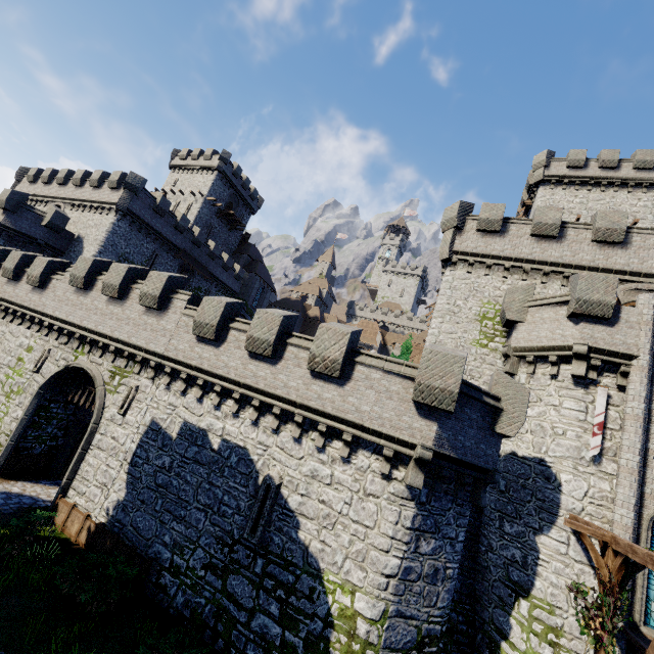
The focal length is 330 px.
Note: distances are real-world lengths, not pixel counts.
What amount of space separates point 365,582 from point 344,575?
672mm

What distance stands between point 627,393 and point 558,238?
32.9 ft

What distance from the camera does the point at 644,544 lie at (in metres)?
11.4

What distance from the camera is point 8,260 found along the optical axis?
21391 mm

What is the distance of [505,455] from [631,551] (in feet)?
22.8

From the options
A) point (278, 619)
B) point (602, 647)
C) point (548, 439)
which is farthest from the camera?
point (548, 439)

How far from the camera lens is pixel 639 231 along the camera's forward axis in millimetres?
17672

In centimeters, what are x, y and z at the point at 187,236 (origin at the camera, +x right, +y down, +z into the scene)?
(-1656, -1073, 3881)

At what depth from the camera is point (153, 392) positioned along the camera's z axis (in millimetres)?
15297

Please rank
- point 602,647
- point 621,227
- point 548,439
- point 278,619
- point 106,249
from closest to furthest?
point 602,647 < point 278,619 < point 548,439 < point 621,227 < point 106,249

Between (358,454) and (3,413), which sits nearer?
(358,454)

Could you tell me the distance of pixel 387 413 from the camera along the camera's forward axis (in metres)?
11.3

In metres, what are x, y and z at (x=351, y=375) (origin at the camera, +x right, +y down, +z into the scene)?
(0.89, 1.80, 12.15)

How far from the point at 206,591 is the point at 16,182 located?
50.9 metres

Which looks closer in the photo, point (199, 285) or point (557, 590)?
point (557, 590)

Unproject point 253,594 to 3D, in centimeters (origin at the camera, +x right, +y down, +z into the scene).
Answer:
(-249, 910, 1113)

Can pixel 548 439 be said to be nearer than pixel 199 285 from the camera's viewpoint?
Yes

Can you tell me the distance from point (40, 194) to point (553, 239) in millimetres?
49728

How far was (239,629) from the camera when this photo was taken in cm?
1090

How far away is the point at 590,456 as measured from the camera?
41.2ft

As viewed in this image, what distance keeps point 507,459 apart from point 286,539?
1038 centimetres

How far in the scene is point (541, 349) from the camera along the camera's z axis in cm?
1523

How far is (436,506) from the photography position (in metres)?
11.1
